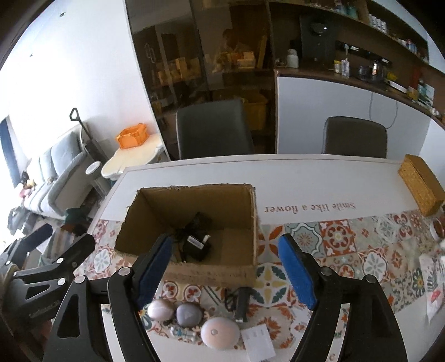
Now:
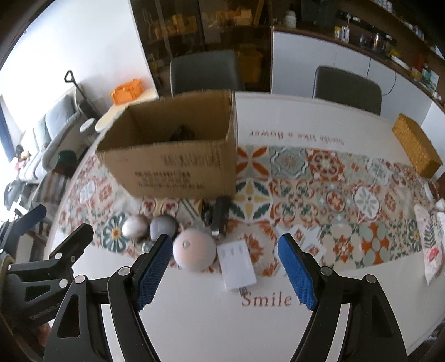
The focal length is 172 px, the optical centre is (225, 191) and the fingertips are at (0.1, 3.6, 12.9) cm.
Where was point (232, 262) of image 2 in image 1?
[255, 342]
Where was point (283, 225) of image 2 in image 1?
[298, 305]
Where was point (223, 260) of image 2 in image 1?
[246, 341]
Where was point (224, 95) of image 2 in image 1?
[244, 189]
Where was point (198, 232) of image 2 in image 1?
[223, 320]
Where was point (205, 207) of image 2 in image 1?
[227, 294]
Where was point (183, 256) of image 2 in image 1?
[212, 340]
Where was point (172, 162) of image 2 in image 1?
[199, 273]
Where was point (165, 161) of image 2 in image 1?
[192, 272]
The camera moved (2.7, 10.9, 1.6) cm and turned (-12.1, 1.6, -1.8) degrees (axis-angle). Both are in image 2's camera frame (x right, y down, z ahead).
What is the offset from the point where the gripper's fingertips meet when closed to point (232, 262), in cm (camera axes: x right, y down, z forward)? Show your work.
In image 1: (255, 342)
Lens distortion: too large to triangulate
Estimated depth ≈ 25.0 cm
Right of the camera ≈ 1.2 cm
Down from the camera ≈ 11.0 cm
From the fingertips = (right, down, depth) − fingertips = (1.2, 11.0, 25.0) − (0.1, 3.6, 12.9) = (1.1, 7.4, 12.1) cm
Between the fingers? no
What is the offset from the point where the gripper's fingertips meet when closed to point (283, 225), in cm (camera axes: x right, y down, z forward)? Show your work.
In image 1: (298, 305)
Lens distortion: too large to triangulate
Estimated depth ≈ 28.9 cm
Right of the camera ≈ 10.3 cm
Down from the camera ≈ 6.1 cm
From the fingertips = (right, down, depth) − fingertips = (10.3, 6.1, 28.9) − (0.1, 3.6, 12.9) = (10.2, 2.5, 16.0) cm
Between the fingers? no
